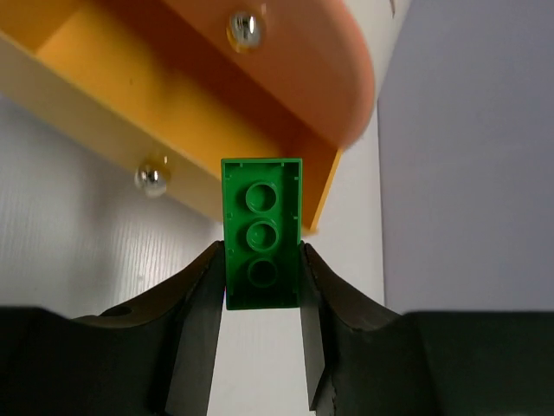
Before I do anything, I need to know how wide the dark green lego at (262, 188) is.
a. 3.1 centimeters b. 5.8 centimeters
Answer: a
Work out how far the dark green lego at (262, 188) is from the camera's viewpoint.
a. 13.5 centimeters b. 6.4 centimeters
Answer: a
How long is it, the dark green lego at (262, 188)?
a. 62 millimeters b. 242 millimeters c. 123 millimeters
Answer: a
